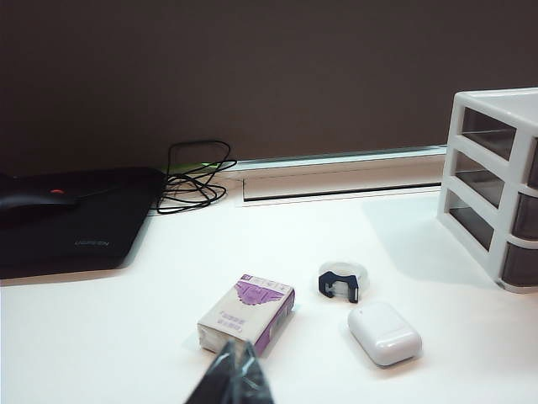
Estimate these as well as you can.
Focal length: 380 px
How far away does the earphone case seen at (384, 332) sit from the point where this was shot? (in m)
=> approximately 0.297 m
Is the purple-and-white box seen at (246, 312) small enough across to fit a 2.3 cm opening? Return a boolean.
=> false
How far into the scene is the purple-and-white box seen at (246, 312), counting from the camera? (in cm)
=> approximately 31.3 cm
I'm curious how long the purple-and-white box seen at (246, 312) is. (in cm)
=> approximately 8.0 cm
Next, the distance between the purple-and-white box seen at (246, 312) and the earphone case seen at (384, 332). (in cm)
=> approximately 11.0 cm
